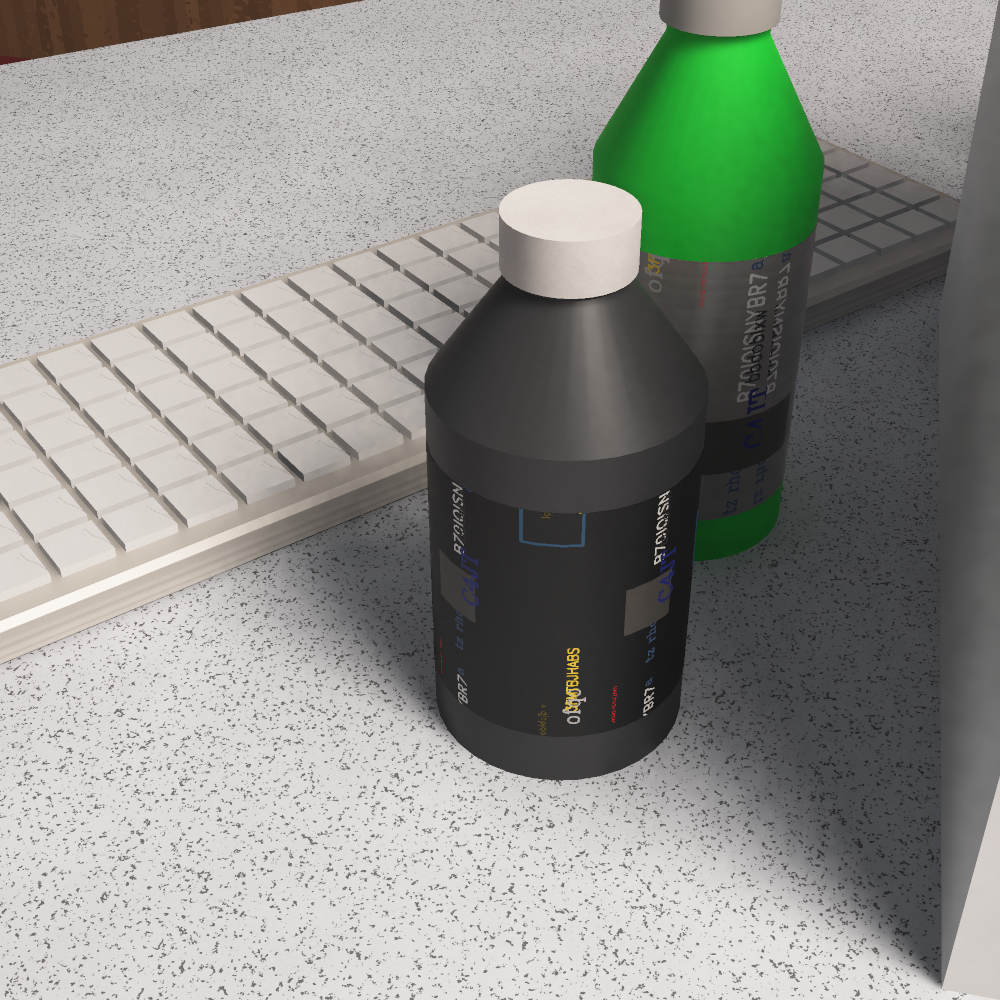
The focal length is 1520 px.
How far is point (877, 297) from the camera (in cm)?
56.2
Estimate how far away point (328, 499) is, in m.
0.447
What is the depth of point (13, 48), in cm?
341.0
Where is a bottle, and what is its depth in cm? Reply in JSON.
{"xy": [563, 495], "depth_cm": 32.1}
